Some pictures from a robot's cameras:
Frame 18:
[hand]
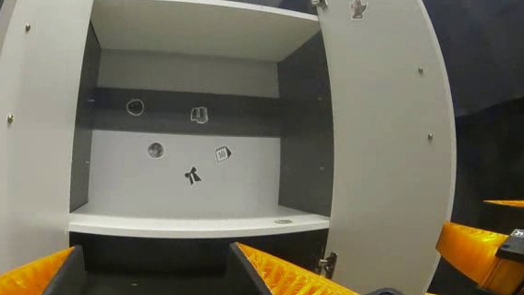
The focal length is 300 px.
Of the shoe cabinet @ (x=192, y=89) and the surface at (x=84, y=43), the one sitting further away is the shoe cabinet @ (x=192, y=89).
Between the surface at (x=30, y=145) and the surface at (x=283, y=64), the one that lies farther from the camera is the surface at (x=283, y=64).
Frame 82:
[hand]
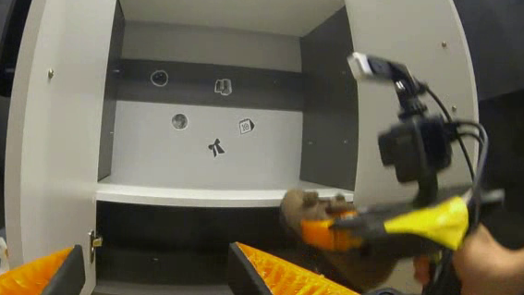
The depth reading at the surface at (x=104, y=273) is 44.6 centimeters.
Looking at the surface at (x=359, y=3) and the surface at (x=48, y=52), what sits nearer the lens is the surface at (x=48, y=52).
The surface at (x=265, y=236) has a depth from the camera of 74.7 centimeters.
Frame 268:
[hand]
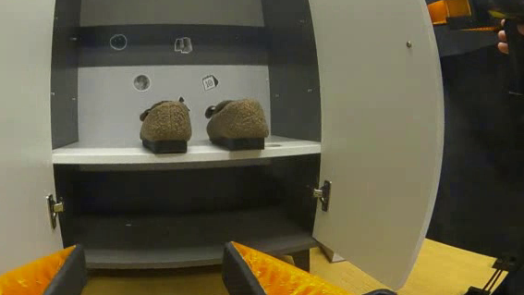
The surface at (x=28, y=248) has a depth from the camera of 26.4 centimeters.
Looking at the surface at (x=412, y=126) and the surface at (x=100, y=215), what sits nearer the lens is the surface at (x=412, y=126).
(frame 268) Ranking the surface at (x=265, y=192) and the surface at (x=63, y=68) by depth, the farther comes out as the surface at (x=265, y=192).
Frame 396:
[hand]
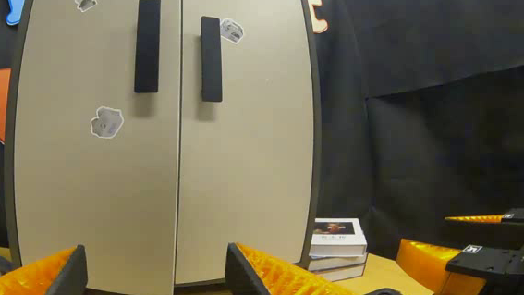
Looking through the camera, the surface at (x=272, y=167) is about 45.3 centimeters away.
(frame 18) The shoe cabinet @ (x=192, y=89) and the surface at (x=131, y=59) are 17.9 centimeters apart.
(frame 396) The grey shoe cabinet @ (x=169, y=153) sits 35.1 centimeters from the camera.
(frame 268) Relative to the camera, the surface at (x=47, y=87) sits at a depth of 34.8 centimeters.
